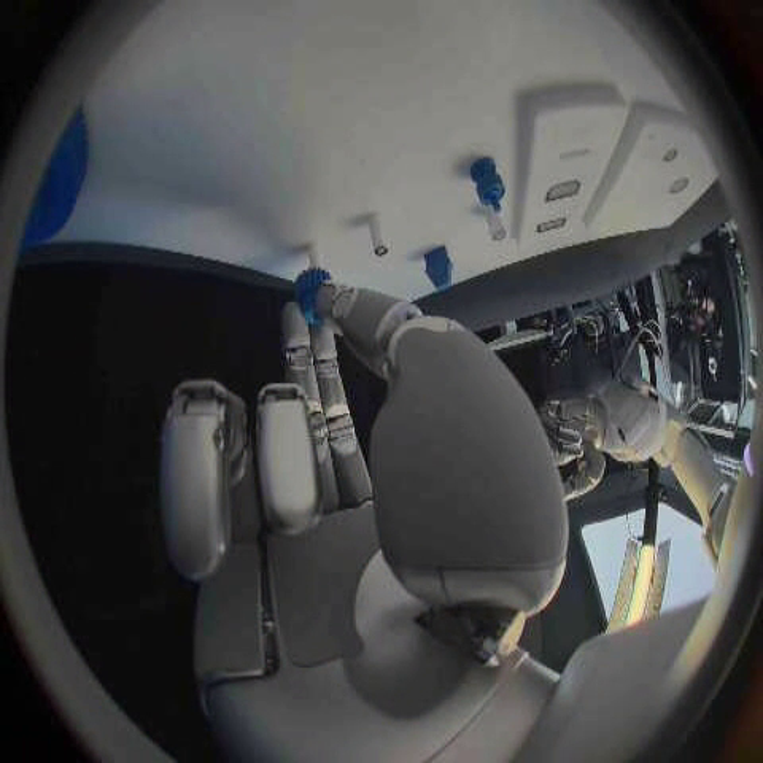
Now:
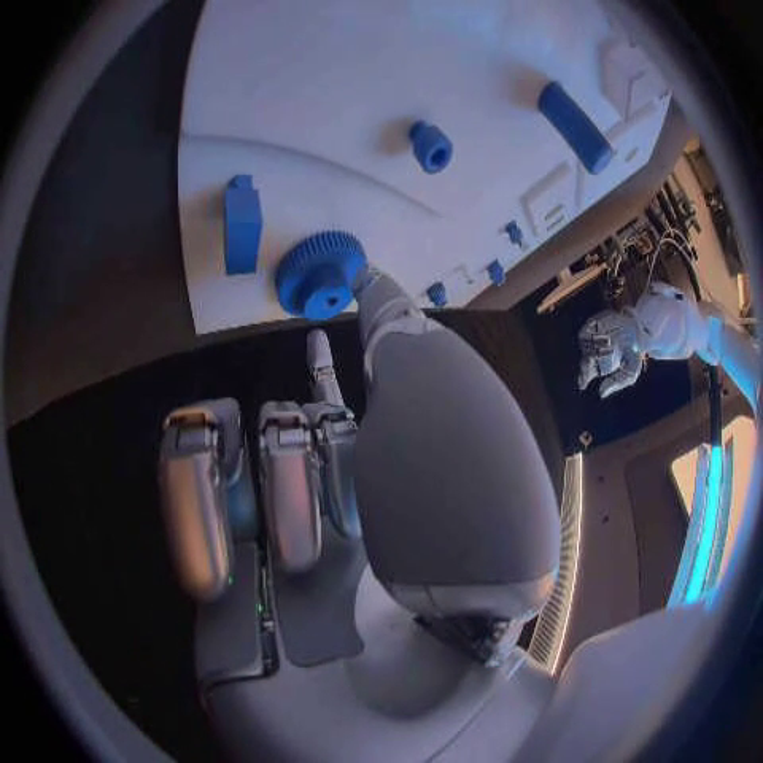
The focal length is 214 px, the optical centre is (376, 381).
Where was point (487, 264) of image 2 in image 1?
[428, 248]
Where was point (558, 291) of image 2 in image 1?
[501, 341]
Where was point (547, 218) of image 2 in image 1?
[549, 200]
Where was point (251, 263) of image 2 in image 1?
moved
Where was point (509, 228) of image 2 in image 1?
[481, 166]
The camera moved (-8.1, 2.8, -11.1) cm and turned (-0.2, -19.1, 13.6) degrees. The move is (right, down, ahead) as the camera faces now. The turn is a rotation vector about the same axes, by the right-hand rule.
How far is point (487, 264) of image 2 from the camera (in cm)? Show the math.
In image 1: (428, 248)
Lens distortion: too large to triangulate
Depth by eye ≈ 23.9 cm
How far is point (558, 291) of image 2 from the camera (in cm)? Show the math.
In image 1: (501, 341)
Lens distortion: too large to triangulate
Depth by eye ≈ 114.0 cm
